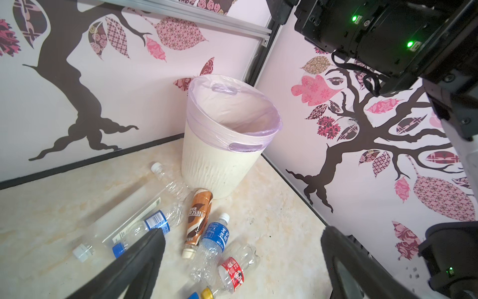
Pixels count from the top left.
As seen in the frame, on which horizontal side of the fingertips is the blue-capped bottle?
left
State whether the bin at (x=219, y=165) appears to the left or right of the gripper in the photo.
left
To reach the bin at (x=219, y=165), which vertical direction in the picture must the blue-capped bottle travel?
up
